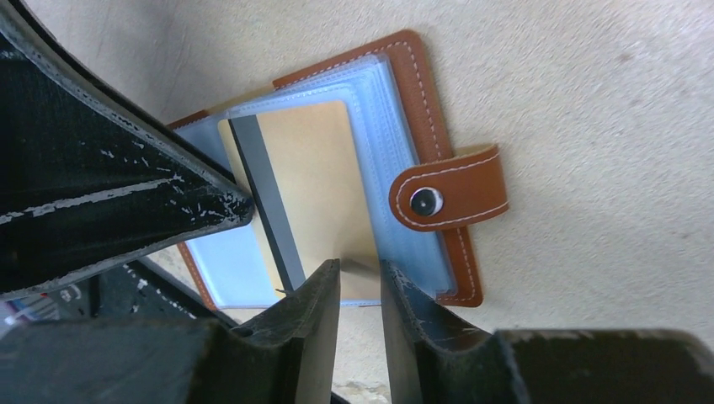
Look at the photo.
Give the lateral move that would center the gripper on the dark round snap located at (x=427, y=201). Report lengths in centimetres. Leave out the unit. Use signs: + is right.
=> +2.1
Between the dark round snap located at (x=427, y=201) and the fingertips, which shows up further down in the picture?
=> the fingertips
